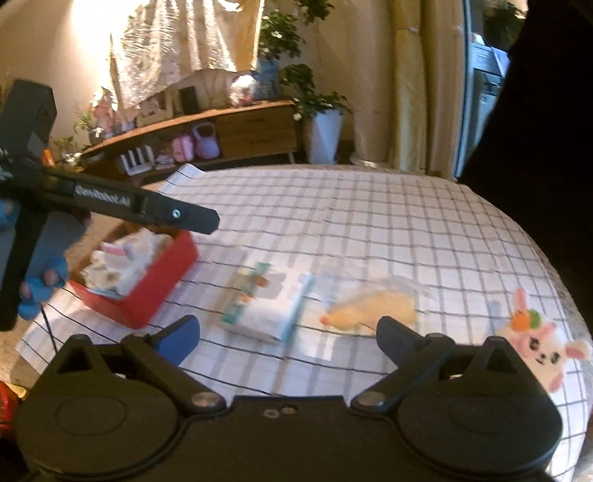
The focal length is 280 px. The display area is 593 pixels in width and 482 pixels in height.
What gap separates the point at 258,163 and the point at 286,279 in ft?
5.573

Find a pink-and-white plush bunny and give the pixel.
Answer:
(535,342)

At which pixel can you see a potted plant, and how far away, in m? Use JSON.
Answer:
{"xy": [322, 120], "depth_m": 1.696}

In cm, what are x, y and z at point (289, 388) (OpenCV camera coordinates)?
(-0.6, 15.7, 27.2)

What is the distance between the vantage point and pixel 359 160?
1.875 meters

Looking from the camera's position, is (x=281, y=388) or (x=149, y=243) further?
(x=149, y=243)

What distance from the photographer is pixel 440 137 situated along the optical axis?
4.717 feet

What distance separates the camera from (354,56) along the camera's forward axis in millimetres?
1468

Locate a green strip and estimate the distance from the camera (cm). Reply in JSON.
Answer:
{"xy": [263, 269], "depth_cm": 39.7}

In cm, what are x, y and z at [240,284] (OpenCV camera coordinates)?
(-8.3, 6.4, 40.7)

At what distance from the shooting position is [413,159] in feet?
5.174

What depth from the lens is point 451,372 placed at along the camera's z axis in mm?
76

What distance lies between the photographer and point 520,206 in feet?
1.564

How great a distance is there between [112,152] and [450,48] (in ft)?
7.780

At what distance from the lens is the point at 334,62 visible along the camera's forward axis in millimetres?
1644

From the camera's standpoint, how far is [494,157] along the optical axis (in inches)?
23.34

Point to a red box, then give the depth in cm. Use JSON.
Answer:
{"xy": [156, 282], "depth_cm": 37.1}

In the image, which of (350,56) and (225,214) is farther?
(350,56)

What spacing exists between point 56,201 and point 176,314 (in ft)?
0.925

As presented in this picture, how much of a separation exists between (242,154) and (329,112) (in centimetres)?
64.0

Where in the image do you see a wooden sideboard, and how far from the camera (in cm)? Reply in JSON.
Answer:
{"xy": [235, 136], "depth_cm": 173.1}

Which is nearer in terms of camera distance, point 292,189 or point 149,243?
point 149,243
